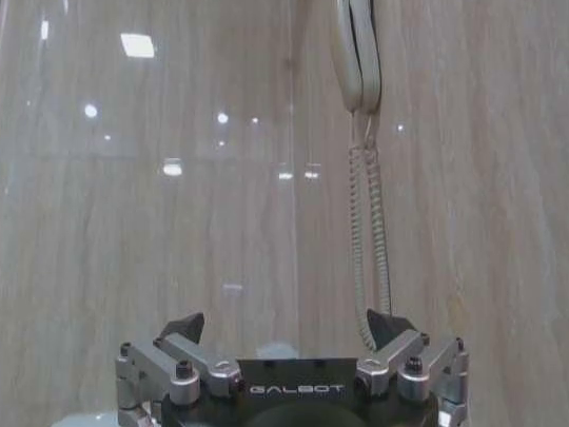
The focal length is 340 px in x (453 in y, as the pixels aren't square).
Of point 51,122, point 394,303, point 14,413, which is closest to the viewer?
point 394,303

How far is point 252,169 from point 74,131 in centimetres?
54.6

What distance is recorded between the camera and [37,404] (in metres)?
0.865

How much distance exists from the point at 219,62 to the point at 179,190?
35.1 centimetres

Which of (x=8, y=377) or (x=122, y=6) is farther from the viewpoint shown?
(x=122, y=6)

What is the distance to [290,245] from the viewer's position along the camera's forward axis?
103.9 cm

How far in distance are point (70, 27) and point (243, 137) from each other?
61.9cm

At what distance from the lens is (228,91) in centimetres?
111.3

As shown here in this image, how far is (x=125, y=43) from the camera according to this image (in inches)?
42.95

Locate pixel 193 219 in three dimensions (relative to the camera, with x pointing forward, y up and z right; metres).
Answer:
(1.017, -0.014, -0.273)

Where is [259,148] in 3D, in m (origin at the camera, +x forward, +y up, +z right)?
(1.092, 0.156, -0.079)

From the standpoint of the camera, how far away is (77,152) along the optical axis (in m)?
1.004

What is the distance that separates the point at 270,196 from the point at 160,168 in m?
0.341

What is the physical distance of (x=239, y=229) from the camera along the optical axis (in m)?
1.030

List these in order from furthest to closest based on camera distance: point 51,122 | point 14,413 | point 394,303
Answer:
point 51,122 > point 14,413 > point 394,303

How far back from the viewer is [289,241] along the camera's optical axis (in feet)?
3.414

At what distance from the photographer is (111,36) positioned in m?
1.090

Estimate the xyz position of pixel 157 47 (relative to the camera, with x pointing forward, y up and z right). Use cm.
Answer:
(110.5, 40.5, -41.4)

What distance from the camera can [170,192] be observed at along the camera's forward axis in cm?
102.4

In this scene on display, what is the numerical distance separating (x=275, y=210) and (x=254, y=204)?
6.6 cm

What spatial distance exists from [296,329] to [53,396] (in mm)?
666

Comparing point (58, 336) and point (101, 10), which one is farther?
point (101, 10)
